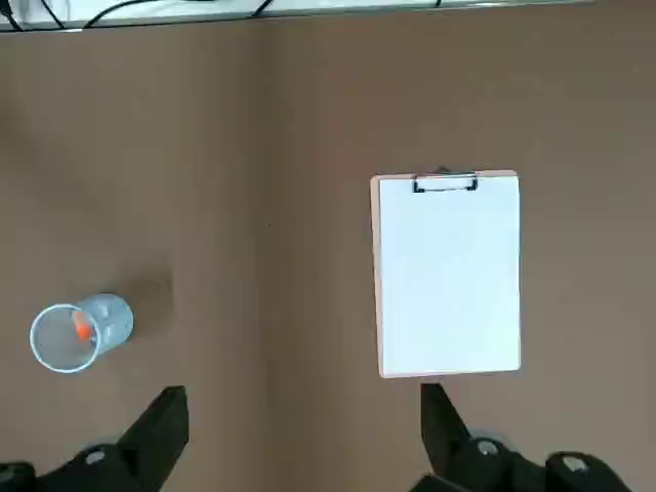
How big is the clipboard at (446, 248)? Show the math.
Actual size ≈ 31.4 cm
Opposite edges: (444, 168), (451, 373)
Apparent size = √((451 - 444)² + (373 - 168)²) = 205 px
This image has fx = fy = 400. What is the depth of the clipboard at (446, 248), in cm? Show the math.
Distance from the camera = focal length × actual size / apparent size = 400 × 31.4 / 205 = 61.3 cm
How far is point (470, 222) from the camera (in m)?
0.60
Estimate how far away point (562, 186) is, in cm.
59.9
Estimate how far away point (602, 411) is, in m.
0.62
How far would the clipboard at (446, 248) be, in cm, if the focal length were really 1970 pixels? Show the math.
Distance from the camera = focal length × actual size / apparent size = 1970 × 31.4 / 205 = 301.7 cm
